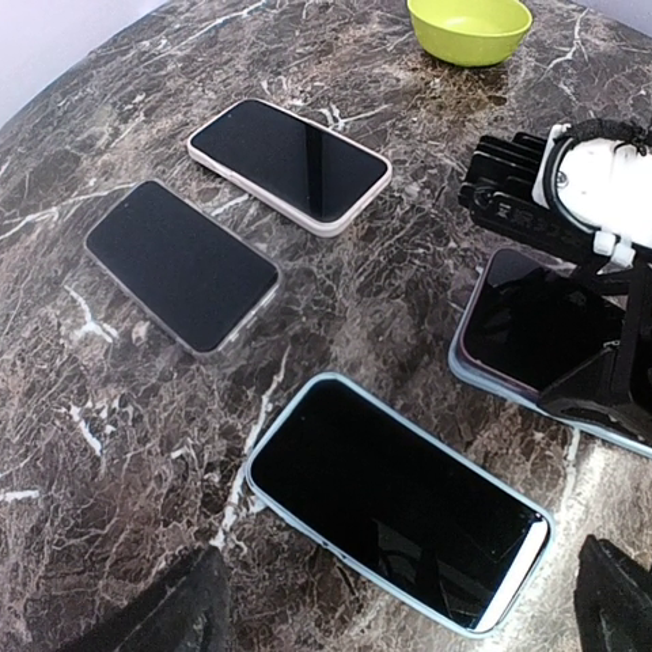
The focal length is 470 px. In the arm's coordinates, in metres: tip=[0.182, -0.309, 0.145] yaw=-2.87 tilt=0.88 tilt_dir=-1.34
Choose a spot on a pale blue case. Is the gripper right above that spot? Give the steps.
Pale blue case: pixel (397, 503)
Where the gripper would land: (389, 558)
Error right in the image ≈ 0.005 m
Error up in the image ≈ 0.028 m
Image right, in the arm's axes = (cos(yaw), sin(yaw)) = (cos(-2.87), sin(-2.87)) = (-0.963, -0.268)
Image up, in the arm's axes = (-sin(yaw), cos(yaw)) = (0.268, -0.963)
Move = error right × image right + error up × image up = 0.005 × (-0.963, -0.268) + 0.028 × (0.268, -0.963) = (0.003, -0.028) m
Goal = tip + move = (0.182, -0.309) + (0.003, -0.028) = (0.185, -0.337) m
Length of the move = √(0.003² + (-0.028)²) = 0.028 m
Lined up (within 0.02 m)? 0.028 ≥ 0.02, so no
